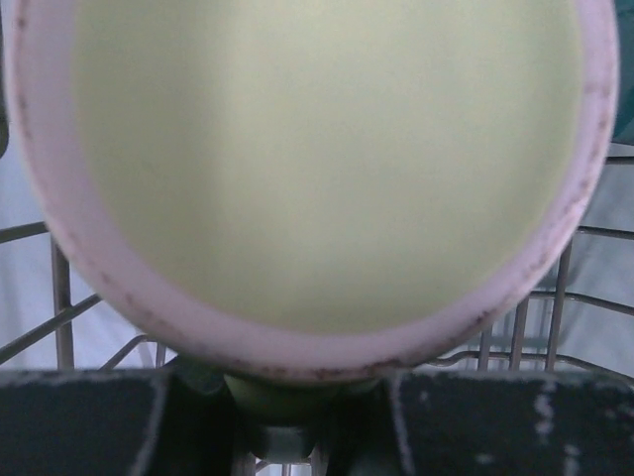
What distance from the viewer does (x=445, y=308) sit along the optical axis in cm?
5.6

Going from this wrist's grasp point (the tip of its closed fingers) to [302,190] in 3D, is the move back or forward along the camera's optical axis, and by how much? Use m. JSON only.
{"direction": "back", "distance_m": 0.092}

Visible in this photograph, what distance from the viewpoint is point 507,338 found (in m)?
0.192

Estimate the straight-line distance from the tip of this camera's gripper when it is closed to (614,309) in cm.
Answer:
14.3

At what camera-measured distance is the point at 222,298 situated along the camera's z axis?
53 millimetres

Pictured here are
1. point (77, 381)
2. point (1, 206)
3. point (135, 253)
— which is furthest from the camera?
point (1, 206)

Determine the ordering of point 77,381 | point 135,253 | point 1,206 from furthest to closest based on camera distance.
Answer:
point 1,206, point 135,253, point 77,381

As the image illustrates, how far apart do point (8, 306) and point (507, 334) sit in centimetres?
22.5

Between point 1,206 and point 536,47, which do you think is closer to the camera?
point 536,47

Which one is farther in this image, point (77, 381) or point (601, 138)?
point (601, 138)

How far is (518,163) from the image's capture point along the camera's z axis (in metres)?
0.061

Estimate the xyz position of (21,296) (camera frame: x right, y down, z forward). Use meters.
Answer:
(-0.135, 0.026, 0.185)

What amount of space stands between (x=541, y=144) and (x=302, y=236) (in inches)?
1.42

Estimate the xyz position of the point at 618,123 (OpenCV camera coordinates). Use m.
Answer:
(0.119, -0.045, 0.174)

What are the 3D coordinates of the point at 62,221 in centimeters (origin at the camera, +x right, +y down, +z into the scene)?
(-3.2, -0.2, 5.1)

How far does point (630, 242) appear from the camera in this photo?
186 millimetres

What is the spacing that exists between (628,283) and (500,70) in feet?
0.564

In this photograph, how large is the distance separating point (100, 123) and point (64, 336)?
14.0cm

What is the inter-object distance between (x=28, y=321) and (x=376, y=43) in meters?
0.201

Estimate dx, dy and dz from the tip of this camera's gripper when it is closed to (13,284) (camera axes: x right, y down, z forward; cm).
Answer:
(-12.7, 0.3, 3.5)

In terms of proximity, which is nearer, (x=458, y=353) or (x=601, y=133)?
(x=601, y=133)

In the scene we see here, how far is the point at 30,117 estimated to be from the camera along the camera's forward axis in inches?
2.03

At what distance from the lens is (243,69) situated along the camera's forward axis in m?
0.057

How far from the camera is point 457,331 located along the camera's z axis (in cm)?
5.5

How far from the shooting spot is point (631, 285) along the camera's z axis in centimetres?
18.9

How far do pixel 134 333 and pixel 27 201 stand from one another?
0.244ft

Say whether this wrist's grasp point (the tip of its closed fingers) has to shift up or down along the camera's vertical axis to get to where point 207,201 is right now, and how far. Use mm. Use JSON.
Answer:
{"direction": "up", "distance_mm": 23}
